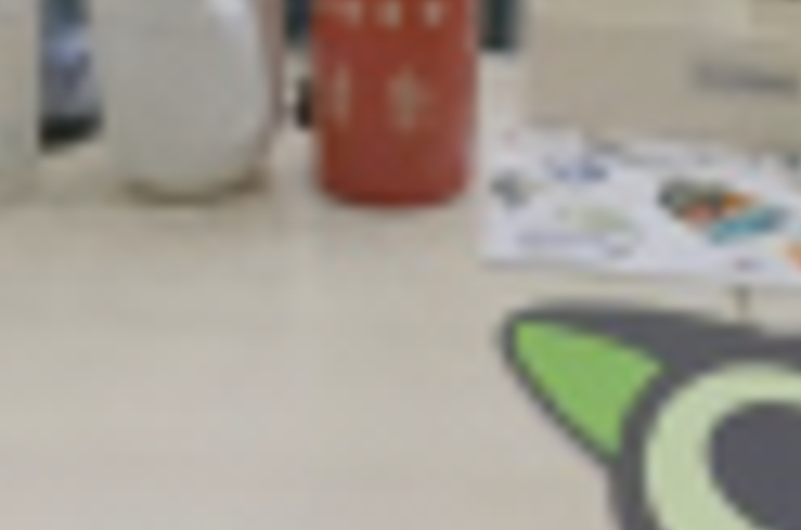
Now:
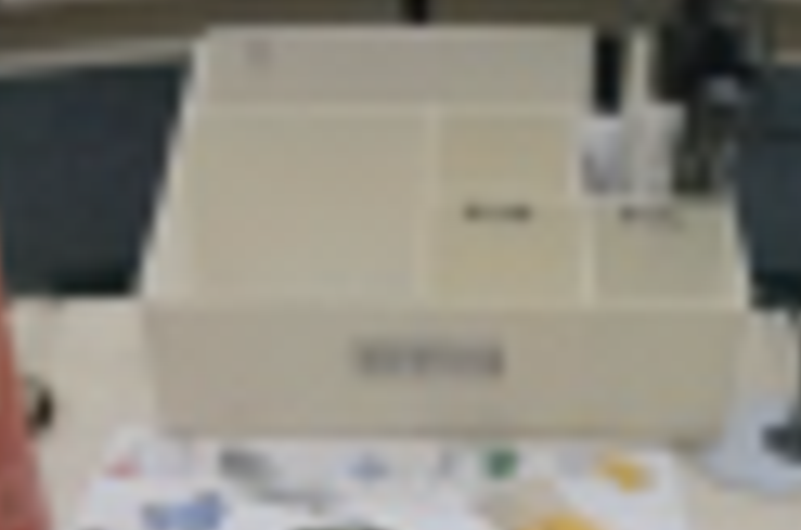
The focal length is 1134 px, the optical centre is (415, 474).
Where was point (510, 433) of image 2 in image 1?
[795, 144]
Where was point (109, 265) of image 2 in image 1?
hidden
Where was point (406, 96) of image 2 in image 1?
out of view
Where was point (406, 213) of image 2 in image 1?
out of view
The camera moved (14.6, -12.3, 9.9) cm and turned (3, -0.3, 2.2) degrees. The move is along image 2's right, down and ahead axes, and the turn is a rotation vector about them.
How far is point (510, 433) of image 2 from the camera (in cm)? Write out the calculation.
Match in image 1: (795, 144)
Lens distortion: too large to triangulate
Depth by eye ≈ 41.5 cm
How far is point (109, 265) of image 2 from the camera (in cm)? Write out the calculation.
Match in image 1: hidden, so can't triangulate
Depth by eye ≈ 179.8 cm
